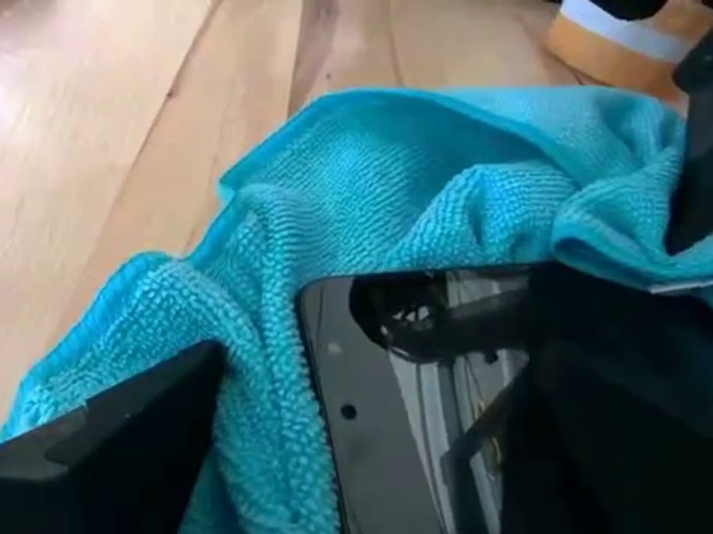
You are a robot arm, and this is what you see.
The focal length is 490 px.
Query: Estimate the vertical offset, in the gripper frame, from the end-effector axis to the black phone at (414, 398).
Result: 0.2 cm down
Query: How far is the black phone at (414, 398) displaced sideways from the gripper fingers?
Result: 0.5 cm to the right
